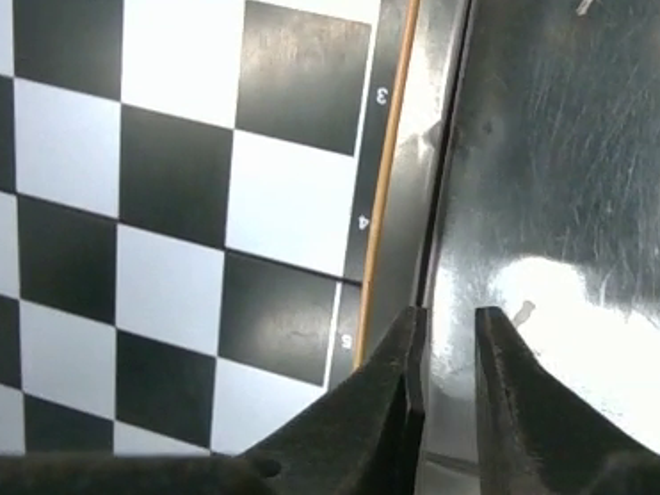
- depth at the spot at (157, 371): 23.1 cm.
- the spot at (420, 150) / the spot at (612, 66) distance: 4.9 cm.
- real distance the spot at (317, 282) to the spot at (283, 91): 4.9 cm.
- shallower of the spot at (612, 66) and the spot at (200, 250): The spot at (612, 66).
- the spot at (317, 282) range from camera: 20.2 cm.
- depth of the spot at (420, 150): 18.7 cm.
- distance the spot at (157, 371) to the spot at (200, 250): 4.2 cm.
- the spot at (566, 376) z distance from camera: 19.8 cm.
